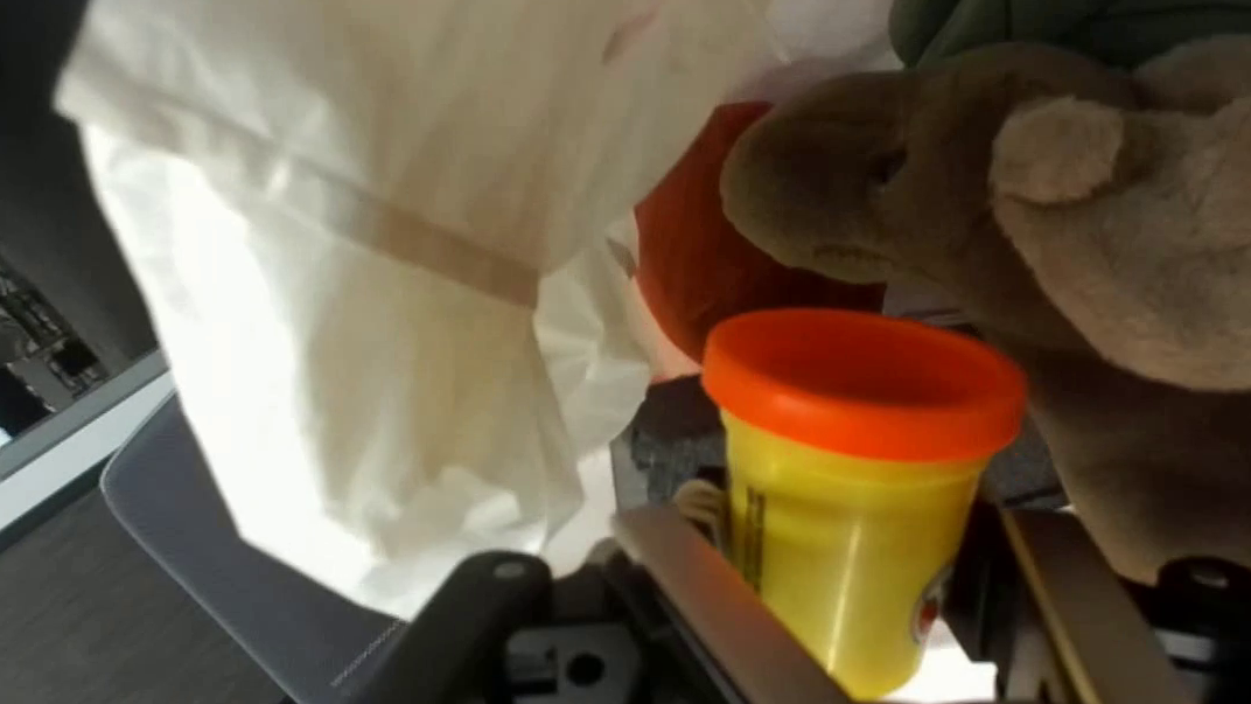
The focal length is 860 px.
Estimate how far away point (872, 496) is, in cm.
11.9
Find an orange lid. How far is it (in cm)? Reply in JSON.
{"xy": [865, 377], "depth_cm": 12.9}
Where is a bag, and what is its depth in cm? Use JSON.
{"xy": [381, 319], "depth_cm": 11.0}
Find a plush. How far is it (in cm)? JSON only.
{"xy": [1197, 236], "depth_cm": 11.7}
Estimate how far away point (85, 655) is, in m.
2.447
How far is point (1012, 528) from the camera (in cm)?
13.3
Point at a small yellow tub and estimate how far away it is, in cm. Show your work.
Position in the image: (847, 551)
Edge pixels: (725, 439), (963, 540)
Size in pixels = sqrt((963 - 725)^2 + (540 - 439)^2) = 259 px
Physical size ≈ 3.9 cm
Distance from the camera = focal length * physical size / size in pixels = 860 * 3.9 / 259 = 12.9 cm
